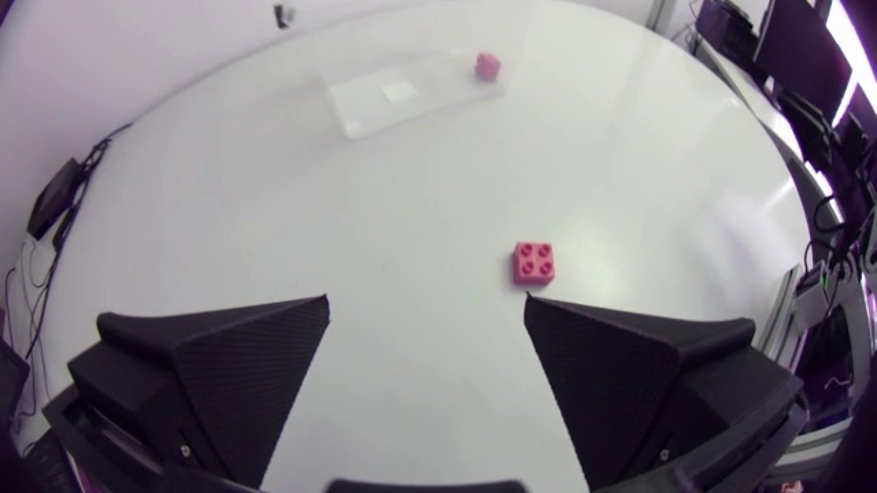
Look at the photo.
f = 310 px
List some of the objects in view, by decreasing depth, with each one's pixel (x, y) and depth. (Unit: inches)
1. pink toy brick: [488, 66]; 13.7 in
2. clear plastic box: [383, 63]; 11.5 in
3. pink toy brick: [532, 263]; 9.7 in

